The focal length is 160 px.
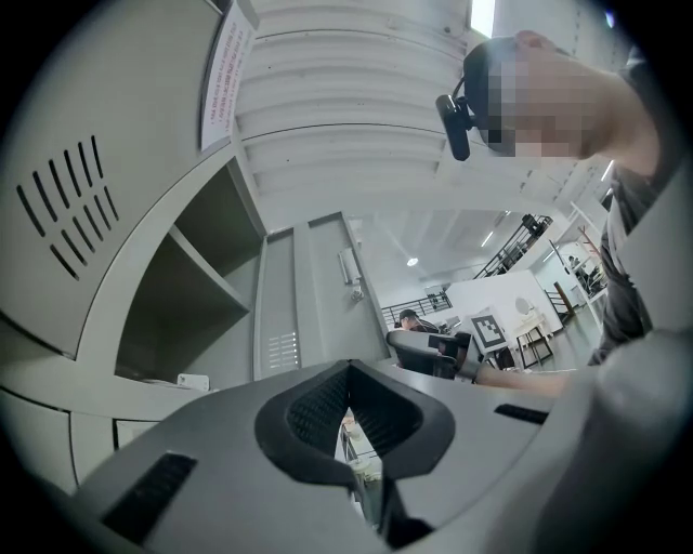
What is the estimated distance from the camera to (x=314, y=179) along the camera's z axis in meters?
1.362

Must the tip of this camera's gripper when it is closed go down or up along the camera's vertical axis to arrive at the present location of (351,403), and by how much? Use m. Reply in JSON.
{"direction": "down", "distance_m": 0.036}

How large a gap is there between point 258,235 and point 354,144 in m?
1.263

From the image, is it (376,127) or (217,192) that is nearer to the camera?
(217,192)

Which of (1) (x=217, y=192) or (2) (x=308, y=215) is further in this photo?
(2) (x=308, y=215)

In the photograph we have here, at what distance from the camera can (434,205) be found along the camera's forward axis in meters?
1.524

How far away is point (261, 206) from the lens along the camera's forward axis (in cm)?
131.3

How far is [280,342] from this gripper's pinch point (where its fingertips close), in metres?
0.254

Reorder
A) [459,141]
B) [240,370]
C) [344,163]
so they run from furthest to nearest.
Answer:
1. [344,163]
2. [240,370]
3. [459,141]

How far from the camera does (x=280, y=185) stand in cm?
133.6

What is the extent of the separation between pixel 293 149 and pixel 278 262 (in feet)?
4.047

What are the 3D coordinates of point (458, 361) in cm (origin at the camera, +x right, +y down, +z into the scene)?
(17.1, 12.9, 20.1)

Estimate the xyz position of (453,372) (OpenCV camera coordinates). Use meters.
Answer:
(0.167, 0.149, 0.204)

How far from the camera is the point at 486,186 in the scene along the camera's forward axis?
5.282 feet

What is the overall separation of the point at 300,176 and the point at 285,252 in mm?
1226

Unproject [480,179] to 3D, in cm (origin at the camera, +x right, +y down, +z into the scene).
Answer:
(171.3, -123.9, 154.1)

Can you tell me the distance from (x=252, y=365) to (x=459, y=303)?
673.9 centimetres

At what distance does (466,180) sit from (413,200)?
901 mm

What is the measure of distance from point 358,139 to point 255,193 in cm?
100.8

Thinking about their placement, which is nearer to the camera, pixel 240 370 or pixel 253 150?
pixel 240 370

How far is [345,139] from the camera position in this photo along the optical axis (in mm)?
1116

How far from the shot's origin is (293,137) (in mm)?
1033

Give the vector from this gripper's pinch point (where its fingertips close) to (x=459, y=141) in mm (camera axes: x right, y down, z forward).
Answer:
(135, -223, 34)

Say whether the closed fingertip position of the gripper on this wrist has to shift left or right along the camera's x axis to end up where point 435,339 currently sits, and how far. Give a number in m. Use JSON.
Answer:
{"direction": "right", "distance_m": 0.131}

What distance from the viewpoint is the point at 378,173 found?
1.422 meters

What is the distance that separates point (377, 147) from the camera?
121.2 cm

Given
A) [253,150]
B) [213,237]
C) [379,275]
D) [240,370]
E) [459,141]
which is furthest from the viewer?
[379,275]
